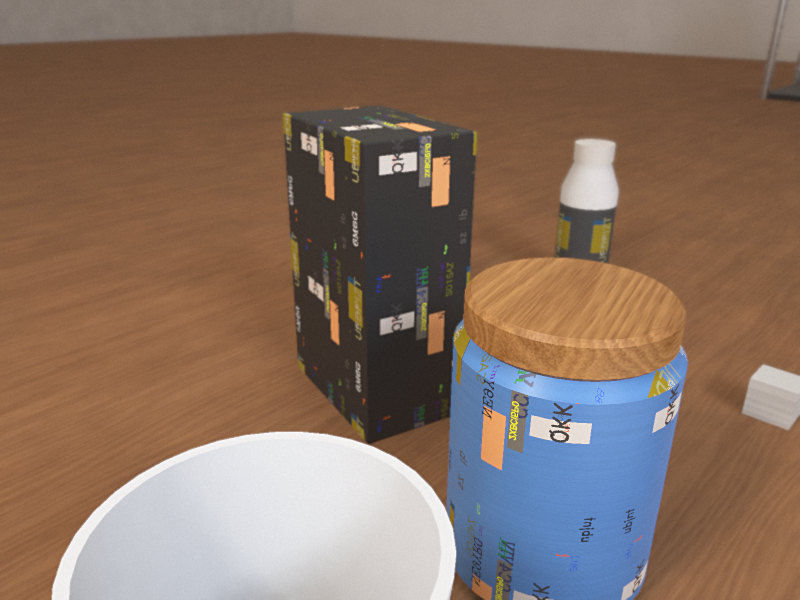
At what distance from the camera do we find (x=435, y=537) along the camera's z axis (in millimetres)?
149

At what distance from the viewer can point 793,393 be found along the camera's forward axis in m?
0.37

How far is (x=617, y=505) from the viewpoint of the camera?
23.3 cm

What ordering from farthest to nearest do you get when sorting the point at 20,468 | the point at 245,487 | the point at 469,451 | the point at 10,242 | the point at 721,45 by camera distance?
the point at 721,45 > the point at 10,242 > the point at 20,468 > the point at 469,451 > the point at 245,487

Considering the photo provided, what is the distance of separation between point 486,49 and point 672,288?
8.856ft

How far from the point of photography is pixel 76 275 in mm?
578

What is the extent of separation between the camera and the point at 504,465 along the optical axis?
0.23 m

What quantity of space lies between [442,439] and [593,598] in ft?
0.43

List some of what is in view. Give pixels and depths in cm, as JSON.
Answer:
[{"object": "box", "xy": [379, 259], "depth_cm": 32.4}, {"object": "bottle", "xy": [588, 203], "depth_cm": 52.4}]

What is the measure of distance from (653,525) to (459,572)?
0.252ft

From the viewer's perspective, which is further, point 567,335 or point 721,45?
point 721,45

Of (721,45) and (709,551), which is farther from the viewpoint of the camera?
(721,45)

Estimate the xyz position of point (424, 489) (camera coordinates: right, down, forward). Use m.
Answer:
(0.006, 0.044, 0.159)

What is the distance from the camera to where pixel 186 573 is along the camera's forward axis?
0.574ft

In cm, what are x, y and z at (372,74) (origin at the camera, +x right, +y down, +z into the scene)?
(-8.2, -67.1, 204.6)

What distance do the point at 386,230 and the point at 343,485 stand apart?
16.4 cm

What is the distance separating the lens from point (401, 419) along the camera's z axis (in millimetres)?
368

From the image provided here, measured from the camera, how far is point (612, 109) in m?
1.45
